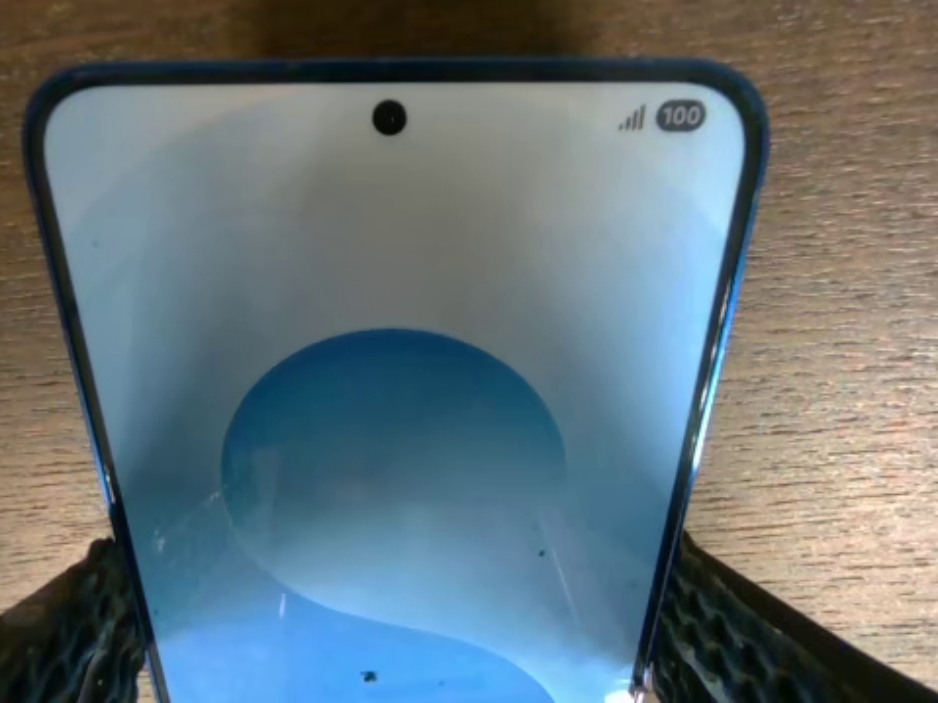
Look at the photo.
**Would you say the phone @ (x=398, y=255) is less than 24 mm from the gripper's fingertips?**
no

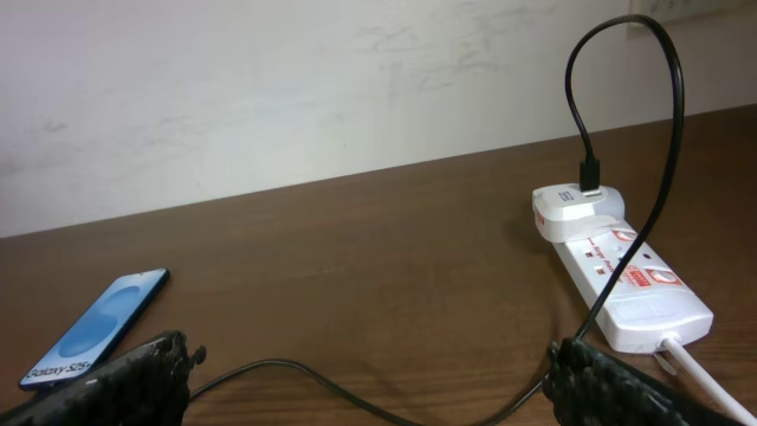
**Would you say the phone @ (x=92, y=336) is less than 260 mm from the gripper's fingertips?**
no

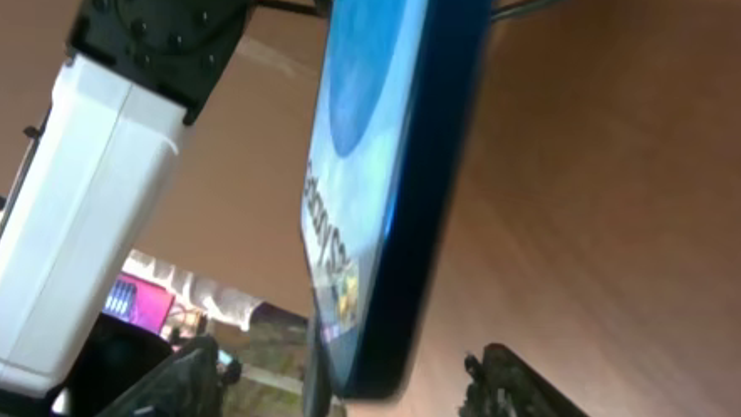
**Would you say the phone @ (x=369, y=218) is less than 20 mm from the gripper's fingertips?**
no

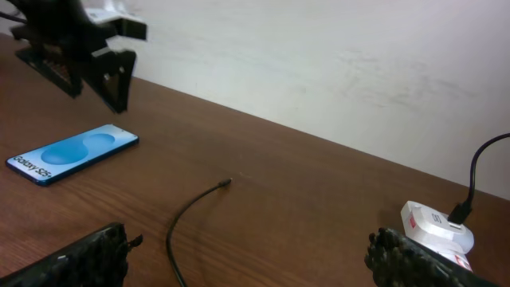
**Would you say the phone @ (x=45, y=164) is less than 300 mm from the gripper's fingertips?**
no

